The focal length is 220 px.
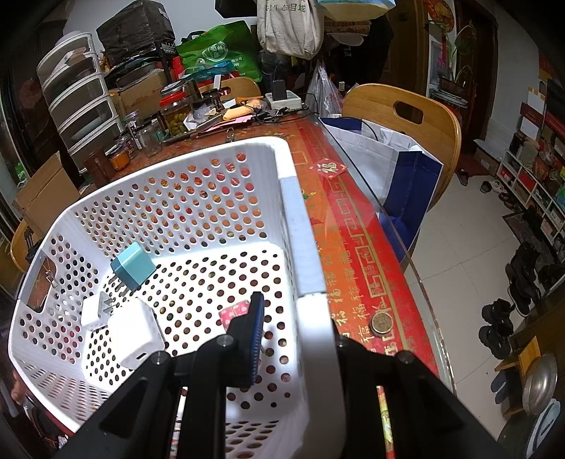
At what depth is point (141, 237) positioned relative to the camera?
22.8cm

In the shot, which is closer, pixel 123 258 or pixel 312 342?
pixel 312 342

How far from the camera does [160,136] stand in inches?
21.77

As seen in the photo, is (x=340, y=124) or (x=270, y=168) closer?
(x=270, y=168)

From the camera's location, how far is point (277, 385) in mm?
147

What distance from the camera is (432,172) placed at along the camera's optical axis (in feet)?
1.211

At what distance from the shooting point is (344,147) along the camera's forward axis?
46.4 centimetres

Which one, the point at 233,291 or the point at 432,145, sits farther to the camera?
the point at 432,145

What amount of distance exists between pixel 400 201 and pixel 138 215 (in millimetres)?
534

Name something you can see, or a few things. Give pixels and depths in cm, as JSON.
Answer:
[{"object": "white basket", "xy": [307, 254], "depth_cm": 8.4}]

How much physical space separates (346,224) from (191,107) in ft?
1.998

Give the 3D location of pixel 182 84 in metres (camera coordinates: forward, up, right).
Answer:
(0.498, 0.496, -0.303)

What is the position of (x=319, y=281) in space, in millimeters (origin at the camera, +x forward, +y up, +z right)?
(76, -14, 14)

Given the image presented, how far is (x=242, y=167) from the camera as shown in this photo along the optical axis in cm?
17.8

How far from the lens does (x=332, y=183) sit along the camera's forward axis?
1.047ft

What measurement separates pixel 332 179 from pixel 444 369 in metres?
0.300

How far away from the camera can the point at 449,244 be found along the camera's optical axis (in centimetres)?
103.8

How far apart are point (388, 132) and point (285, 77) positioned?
0.749 metres
